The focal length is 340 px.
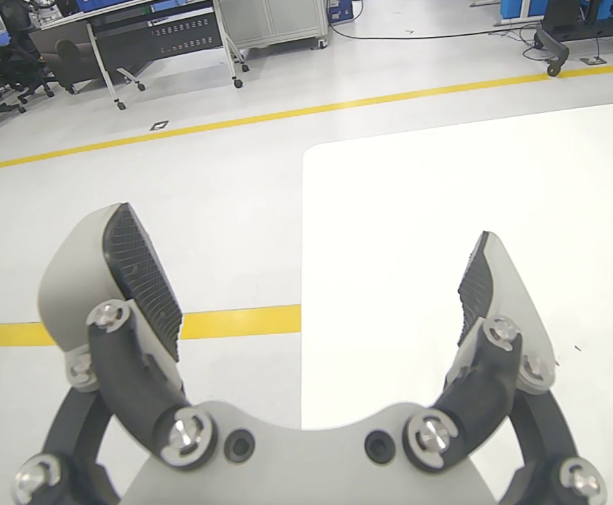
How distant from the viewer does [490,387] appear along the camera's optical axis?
0.073 metres

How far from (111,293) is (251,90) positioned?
2633 mm

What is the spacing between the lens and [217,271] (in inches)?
52.60

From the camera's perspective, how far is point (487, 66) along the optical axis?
1.951 metres

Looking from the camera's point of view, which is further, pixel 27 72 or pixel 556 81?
pixel 27 72

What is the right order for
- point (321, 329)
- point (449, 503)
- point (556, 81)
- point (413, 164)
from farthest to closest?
point (556, 81)
point (413, 164)
point (321, 329)
point (449, 503)

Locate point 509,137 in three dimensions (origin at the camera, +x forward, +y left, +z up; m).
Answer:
(0.428, -0.276, 0.155)

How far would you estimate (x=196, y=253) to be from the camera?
1.424 m

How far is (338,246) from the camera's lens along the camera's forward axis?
1.208 feet

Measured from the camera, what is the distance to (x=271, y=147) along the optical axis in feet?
5.996

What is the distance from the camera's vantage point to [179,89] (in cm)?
264.9

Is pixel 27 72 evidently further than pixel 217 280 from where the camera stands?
Yes

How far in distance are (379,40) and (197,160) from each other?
6.101 ft

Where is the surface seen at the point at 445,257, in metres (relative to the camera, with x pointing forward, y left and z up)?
(0.335, -0.141, -0.005)

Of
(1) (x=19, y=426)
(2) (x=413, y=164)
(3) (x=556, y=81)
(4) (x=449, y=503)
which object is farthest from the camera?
(3) (x=556, y=81)

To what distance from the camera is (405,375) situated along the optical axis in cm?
27.7

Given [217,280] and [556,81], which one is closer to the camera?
[217,280]

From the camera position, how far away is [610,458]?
0.216 m

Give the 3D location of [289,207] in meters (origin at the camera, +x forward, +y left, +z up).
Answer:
(1.487, 0.076, 0.202)

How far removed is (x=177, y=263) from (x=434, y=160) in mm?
1220

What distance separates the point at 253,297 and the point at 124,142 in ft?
5.621

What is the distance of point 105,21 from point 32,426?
263.2 cm

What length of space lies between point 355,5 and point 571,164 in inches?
153.78
